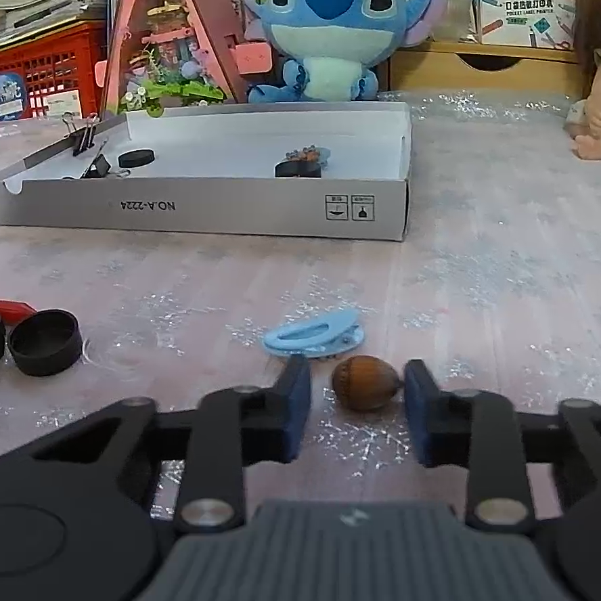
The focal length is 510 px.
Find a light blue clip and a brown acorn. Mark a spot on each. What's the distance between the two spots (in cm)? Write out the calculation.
Light blue clip: pixel (313, 331), depth ≈ 19.5 cm
Brown acorn: pixel (366, 382), depth ≈ 16.4 cm
Offset across the image ≈ 2.3 cm
Depth offset = 19.5 − 16.4 = 3.1 cm
Straight-line distance = √(offset across the image² + depth offset²) = √(2.3² + 3.1²) = 3.9 cm
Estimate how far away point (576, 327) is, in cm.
20.6
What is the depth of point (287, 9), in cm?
46.0
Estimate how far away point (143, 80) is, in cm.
51.7
